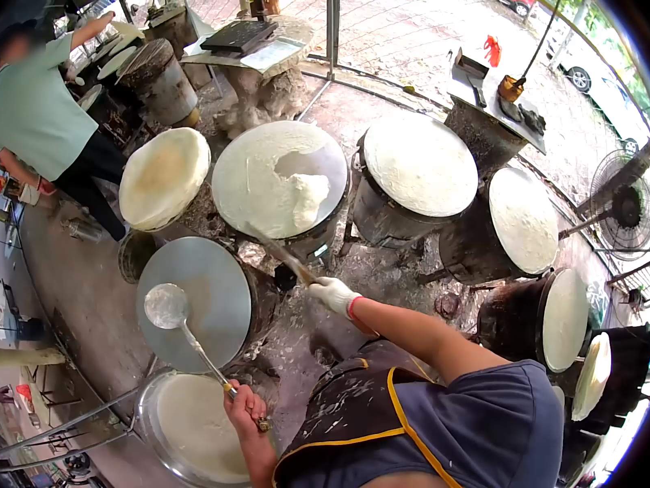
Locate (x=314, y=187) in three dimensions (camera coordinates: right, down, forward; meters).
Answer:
(-0.028, -0.151, 0.658)

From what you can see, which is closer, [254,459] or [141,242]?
[254,459]

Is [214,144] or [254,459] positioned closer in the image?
[254,459]

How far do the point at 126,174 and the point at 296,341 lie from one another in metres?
1.211

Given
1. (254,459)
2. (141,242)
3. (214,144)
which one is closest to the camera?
(254,459)

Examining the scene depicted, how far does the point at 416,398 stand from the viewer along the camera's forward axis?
250 mm

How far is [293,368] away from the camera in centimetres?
133.0

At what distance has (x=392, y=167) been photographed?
2.296 ft

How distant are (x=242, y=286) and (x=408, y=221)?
58.4cm

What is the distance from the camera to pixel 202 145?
69.8cm

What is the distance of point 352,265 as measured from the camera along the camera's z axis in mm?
1469

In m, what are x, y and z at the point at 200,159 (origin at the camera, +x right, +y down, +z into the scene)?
(-0.386, -0.270, 0.684)

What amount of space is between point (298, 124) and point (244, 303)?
566 millimetres

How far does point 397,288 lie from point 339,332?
1.428 feet

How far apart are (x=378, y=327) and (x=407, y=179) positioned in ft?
1.452

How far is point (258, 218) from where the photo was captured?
0.645 m

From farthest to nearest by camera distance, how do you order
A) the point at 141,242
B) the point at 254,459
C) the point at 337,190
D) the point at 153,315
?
the point at 141,242, the point at 337,190, the point at 153,315, the point at 254,459

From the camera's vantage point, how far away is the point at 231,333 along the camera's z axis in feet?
1.917

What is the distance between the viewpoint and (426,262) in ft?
4.923

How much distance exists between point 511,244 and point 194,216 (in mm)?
1163

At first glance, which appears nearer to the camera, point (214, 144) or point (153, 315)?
point (153, 315)

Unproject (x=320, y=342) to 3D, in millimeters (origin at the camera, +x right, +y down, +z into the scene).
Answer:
(-17, 567, 1367)

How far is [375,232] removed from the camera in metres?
1.036
